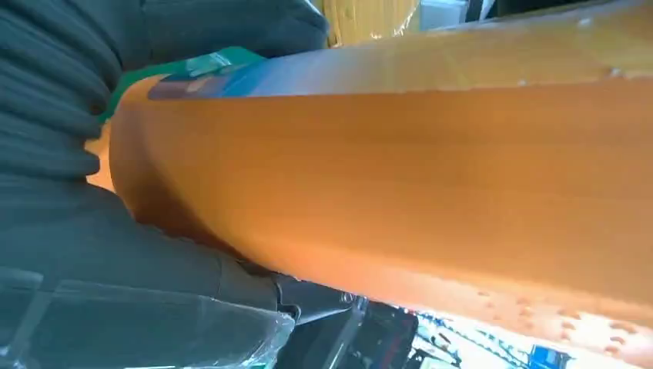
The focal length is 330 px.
(1) How far is point (326, 338) away from point (316, 346), in centimetres? Answer in a sentence.
Solution: It comes to 2.8 cm.
(2) What's the camera's distance to point (316, 346), in centimetres? Tell me briefly.
Solution: Somewhere near 74.3 cm.
(3) Report the depth value at point (326, 338). (Unit: centimetres) Answer in a sentence.
Solution: The depth is 75.2 cm.
